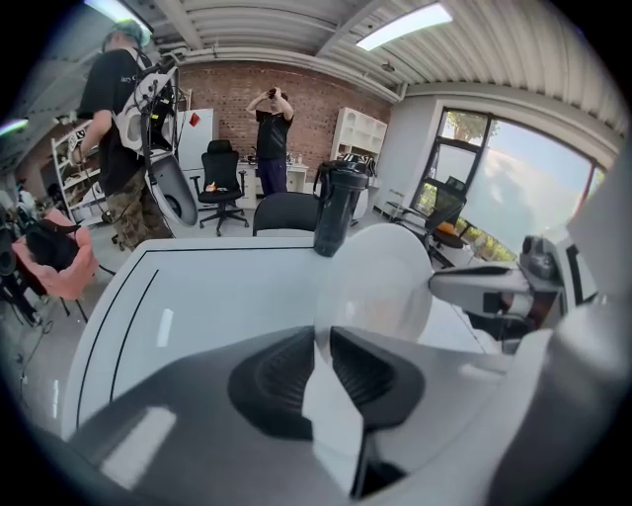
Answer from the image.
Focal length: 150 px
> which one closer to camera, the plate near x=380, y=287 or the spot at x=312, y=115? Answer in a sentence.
Looking at the plate near x=380, y=287 and the spot at x=312, y=115, what sits nearer the lens is the plate near x=380, y=287.
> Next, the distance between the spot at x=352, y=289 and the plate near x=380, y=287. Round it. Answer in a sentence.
The straight-line distance between the spot at x=352, y=289 and the plate near x=380, y=287 is 3 cm.
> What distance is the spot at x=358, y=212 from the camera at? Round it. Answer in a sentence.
The picture puts the spot at x=358, y=212 at a depth of 208 cm.
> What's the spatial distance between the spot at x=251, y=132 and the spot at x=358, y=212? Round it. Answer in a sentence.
The straight-line distance between the spot at x=251, y=132 and the spot at x=358, y=212 is 225 cm.
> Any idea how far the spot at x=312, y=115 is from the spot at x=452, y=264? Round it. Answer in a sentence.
Measured in 3D, the distance from the spot at x=312, y=115 to the spot at x=452, y=264 is 348 cm.
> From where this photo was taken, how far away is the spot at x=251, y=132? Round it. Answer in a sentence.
The spot at x=251, y=132 appears at a camera distance of 197 cm.
